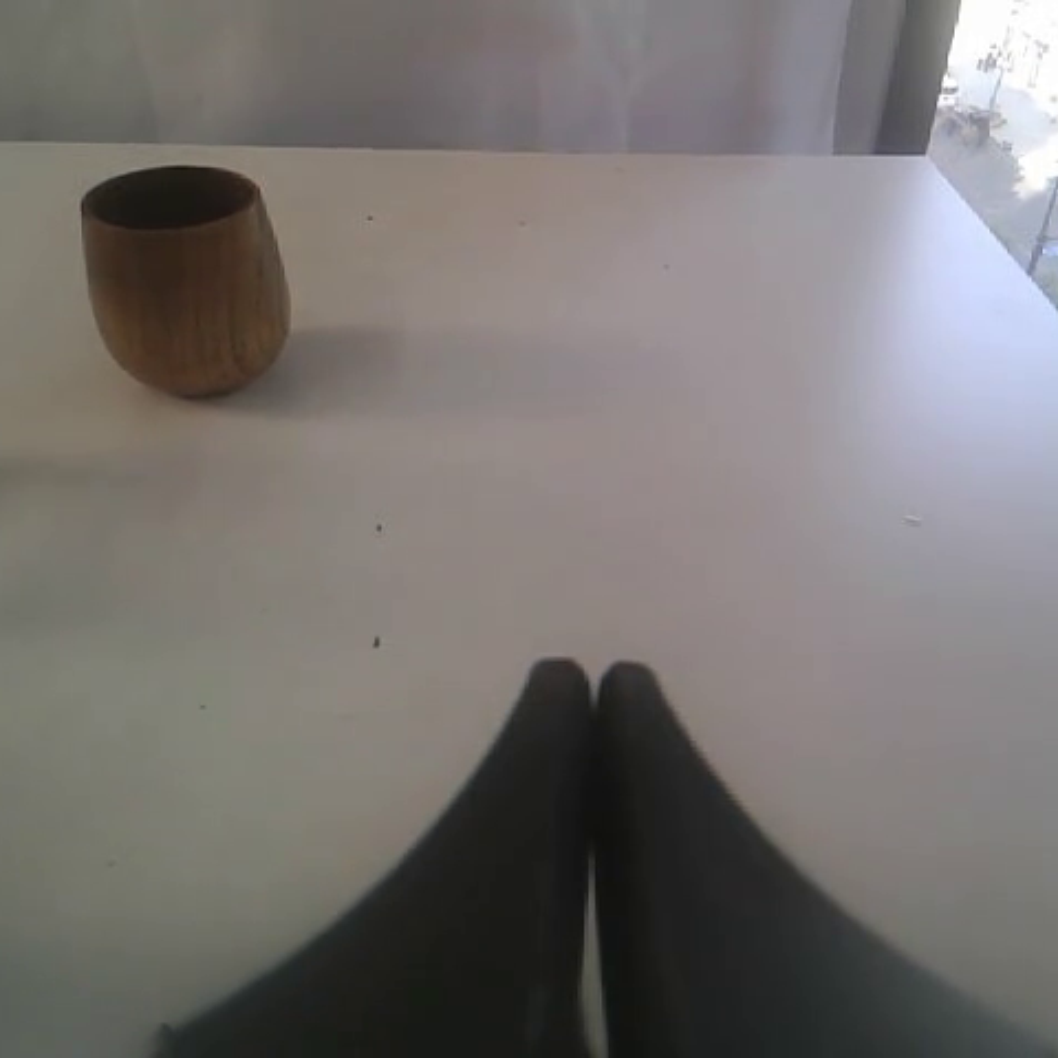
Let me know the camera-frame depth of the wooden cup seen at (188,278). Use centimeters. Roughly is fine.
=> The camera is 42cm from the wooden cup seen at (188,278).
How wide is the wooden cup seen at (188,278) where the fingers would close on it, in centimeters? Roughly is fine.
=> About 8cm.
